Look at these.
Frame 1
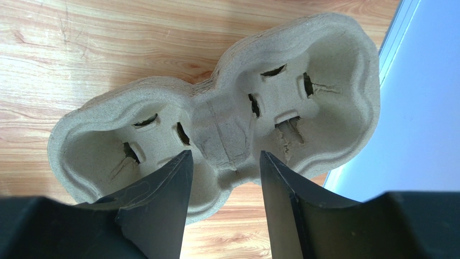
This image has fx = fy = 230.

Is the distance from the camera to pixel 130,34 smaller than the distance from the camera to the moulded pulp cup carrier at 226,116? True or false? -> false
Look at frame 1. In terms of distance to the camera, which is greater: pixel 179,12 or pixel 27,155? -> pixel 27,155
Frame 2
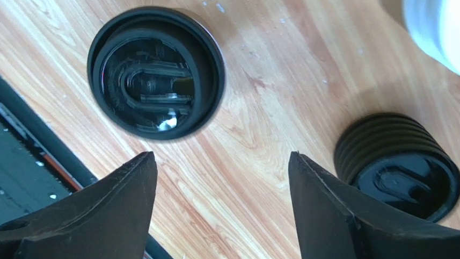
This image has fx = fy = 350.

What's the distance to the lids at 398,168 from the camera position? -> roughly 29.2 centimeters
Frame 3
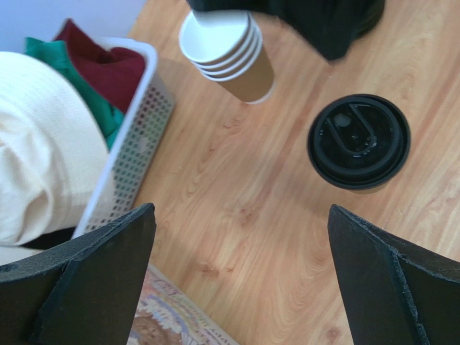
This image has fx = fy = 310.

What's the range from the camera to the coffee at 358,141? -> roughly 26.6 centimeters
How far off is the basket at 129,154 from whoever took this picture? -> roughly 44.6 centimeters
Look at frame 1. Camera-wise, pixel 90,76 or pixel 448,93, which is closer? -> pixel 90,76
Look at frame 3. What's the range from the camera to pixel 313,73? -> roughly 42.5 centimeters
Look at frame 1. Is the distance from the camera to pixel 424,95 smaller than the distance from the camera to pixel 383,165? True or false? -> true
